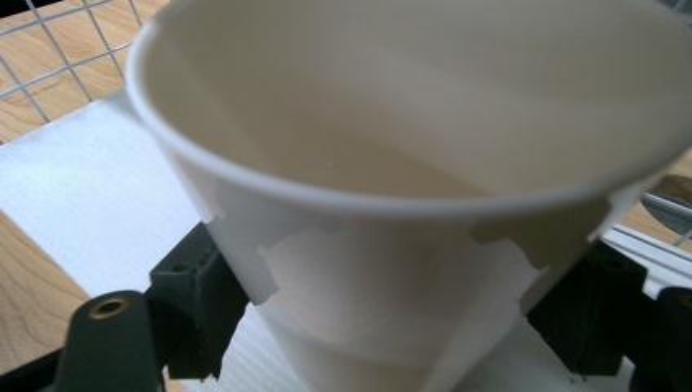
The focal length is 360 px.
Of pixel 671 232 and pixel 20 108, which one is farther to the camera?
pixel 20 108

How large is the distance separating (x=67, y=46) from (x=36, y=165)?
177 millimetres

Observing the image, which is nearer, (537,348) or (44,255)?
(537,348)

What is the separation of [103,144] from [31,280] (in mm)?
74

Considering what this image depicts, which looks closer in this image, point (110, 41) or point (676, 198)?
point (676, 198)

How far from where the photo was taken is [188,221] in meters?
0.155

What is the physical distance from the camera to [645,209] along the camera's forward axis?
18.1 centimetres

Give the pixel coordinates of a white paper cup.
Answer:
(408, 164)

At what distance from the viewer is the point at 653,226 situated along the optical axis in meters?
0.175

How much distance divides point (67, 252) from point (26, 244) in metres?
0.041

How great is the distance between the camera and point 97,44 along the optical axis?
0.299 m

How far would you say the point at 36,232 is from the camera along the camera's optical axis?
0.152m

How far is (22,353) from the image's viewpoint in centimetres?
13.4

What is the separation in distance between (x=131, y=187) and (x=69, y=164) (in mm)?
42

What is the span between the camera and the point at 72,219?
0.156m

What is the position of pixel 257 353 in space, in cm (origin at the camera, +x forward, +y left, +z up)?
(11.9, 3.0, -5.3)

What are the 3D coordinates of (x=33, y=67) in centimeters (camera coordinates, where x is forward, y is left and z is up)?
(27.3, 24.2, 9.9)

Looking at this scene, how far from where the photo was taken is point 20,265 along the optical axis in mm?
158
